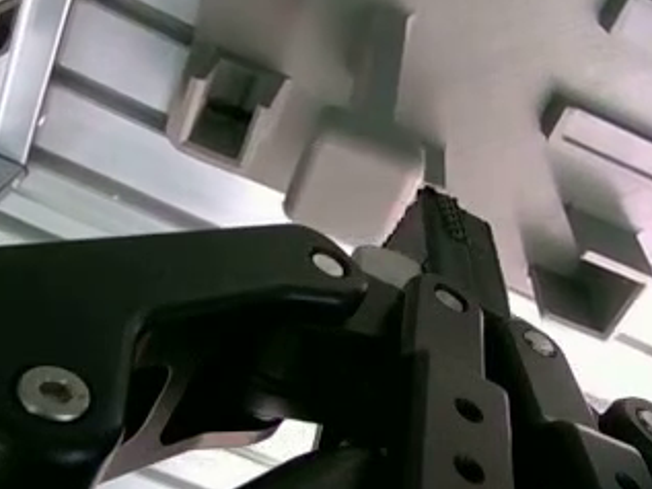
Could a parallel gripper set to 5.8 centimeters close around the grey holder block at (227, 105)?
yes
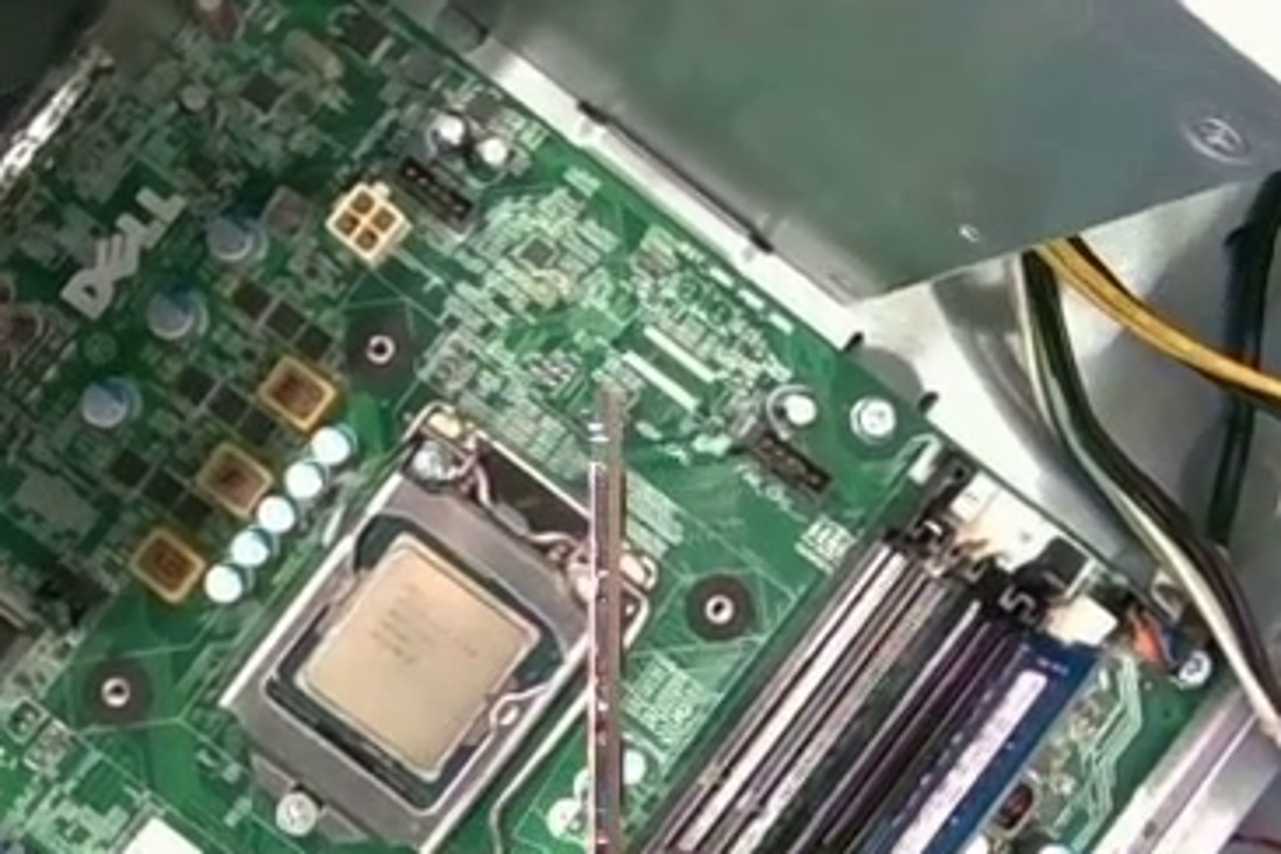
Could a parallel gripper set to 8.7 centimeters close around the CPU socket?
yes
